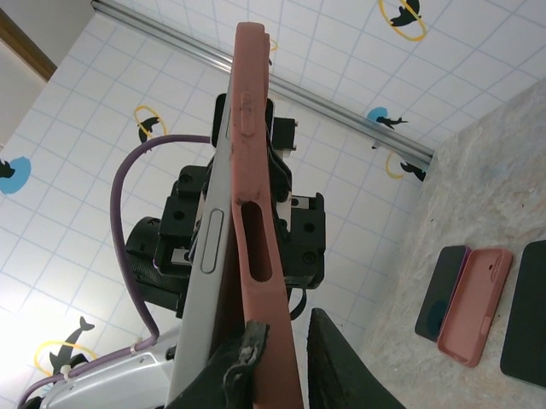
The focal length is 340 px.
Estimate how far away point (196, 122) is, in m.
0.84
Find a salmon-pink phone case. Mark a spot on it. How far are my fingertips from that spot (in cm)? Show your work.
Where the fingertips would meet: at (283, 326), depth ≈ 9.5 cm
Salmon-pink phone case: at (471, 313), depth ≈ 42.1 cm
Ahead = object depth − fingertip depth = 42.1 − 9.5 = 32.6 cm
Right of the fingertips ≈ 24.6 cm
Down from the fingertips ≈ 10.3 cm
Total distance = √(ahead² + right² + down²) = √(32.6² + 24.6² + 10.3²) = 42.1 cm
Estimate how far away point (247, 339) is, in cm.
6.8
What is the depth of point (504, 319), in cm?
37.1
